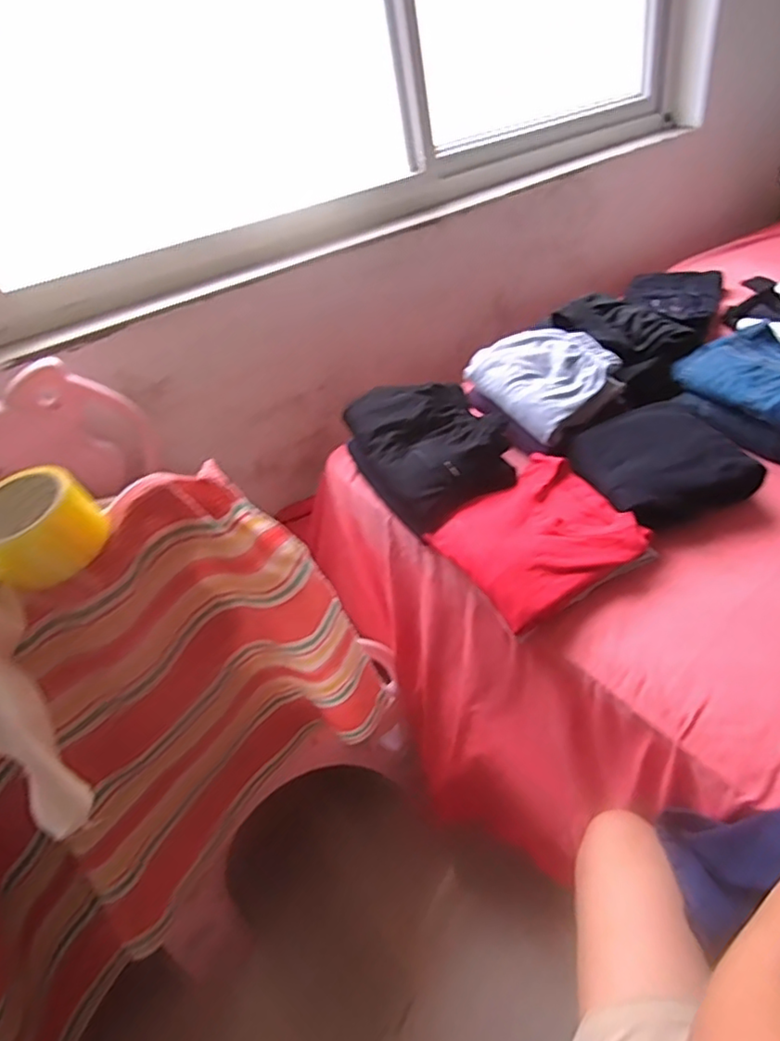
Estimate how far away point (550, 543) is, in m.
0.770
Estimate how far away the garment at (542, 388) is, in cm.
97.6
